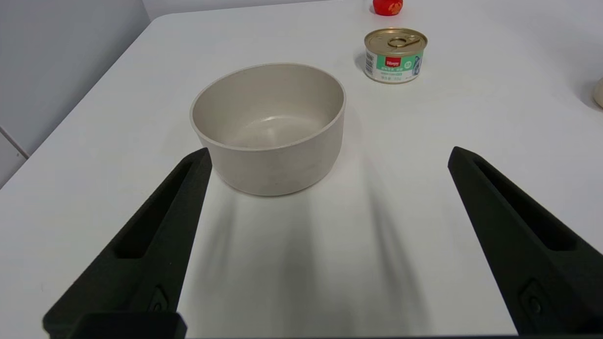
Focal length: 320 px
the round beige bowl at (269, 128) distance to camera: 29.1 cm.
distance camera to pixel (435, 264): 18.6 cm.
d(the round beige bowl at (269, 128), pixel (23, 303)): 20.6 cm.
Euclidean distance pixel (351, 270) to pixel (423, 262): 4.4 cm.
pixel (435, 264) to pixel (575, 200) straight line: 11.7 cm.
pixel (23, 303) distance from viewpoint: 19.3 cm.
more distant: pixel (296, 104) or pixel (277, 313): Pixel (296, 104).
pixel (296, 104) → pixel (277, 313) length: 18.0 cm.
